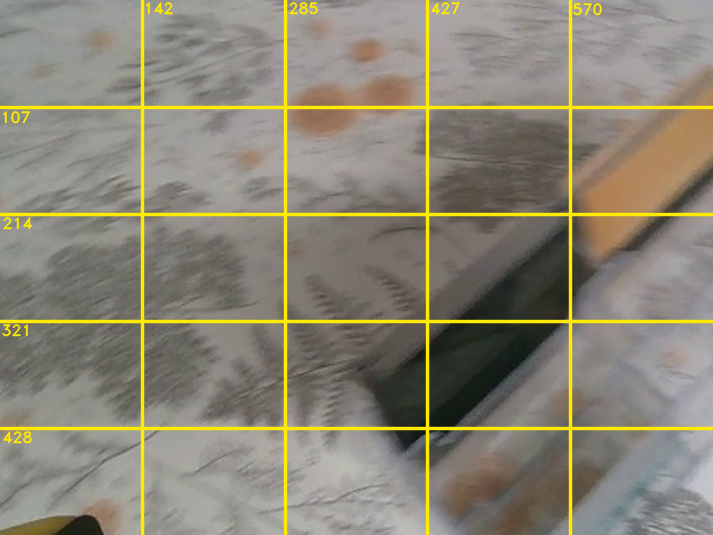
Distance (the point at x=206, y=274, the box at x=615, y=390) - 21 centimetres
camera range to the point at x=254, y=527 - 28 centimetres
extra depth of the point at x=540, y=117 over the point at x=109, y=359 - 5 centimetres
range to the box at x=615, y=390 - 30 centimetres
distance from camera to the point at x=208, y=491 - 29 centimetres
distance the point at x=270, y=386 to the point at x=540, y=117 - 22 centimetres
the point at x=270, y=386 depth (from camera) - 31 centimetres
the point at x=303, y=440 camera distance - 30 centimetres
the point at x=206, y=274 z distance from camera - 34 centimetres
